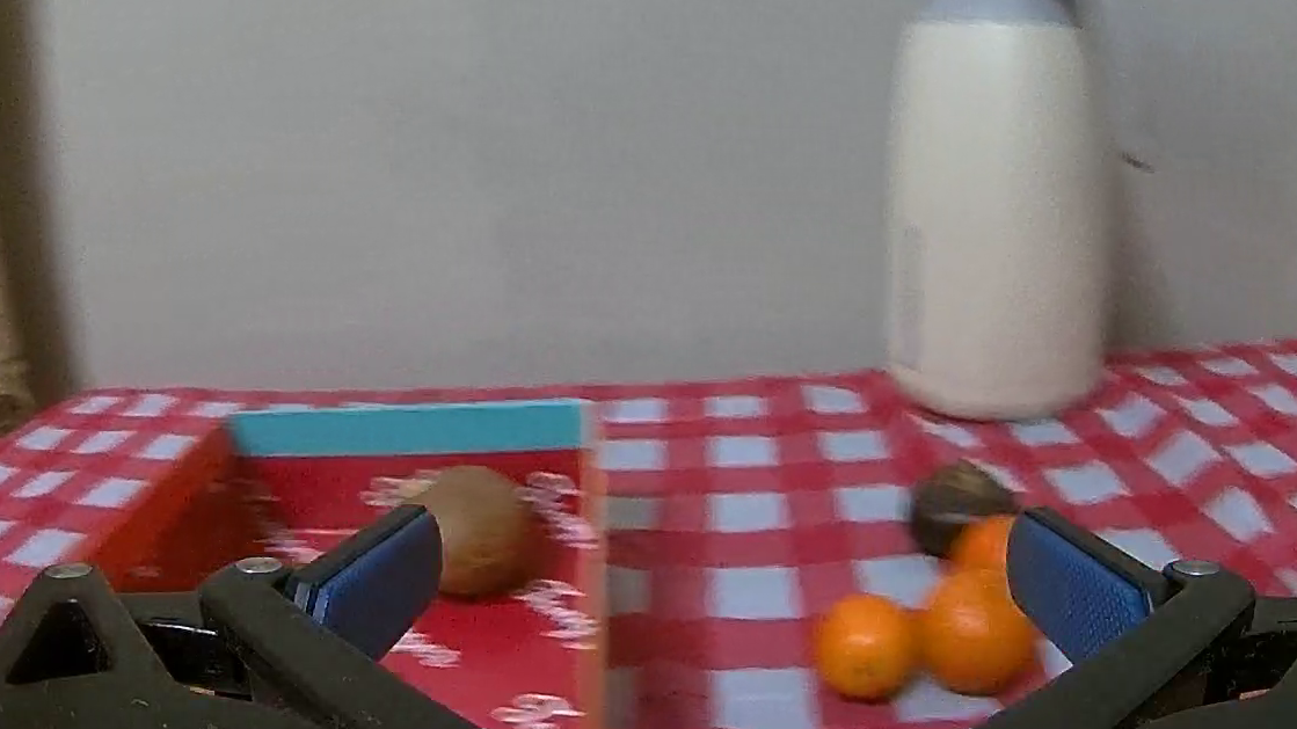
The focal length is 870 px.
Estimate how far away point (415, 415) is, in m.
0.332
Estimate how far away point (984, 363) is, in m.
0.424
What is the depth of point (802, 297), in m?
0.546
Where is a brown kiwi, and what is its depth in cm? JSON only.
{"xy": [481, 530], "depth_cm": 28.4}
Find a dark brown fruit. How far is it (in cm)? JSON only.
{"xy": [960, 502], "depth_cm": 31.2}
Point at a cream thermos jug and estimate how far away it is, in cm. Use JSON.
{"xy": [1002, 188], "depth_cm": 40.1}
